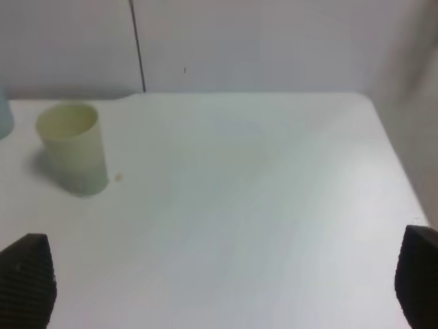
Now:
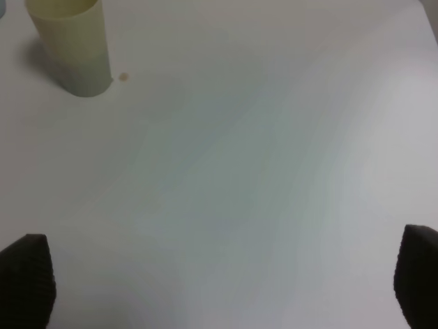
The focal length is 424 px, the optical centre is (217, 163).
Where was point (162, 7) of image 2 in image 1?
[149, 115]
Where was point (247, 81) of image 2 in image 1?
[224, 174]
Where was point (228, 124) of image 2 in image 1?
[209, 214]
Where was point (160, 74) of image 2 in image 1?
[149, 173]
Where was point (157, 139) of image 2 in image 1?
[147, 231]
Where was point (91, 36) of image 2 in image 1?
[90, 149]
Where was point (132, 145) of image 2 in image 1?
[125, 238]
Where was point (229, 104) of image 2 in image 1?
[209, 196]
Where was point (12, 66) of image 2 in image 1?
[20, 174]
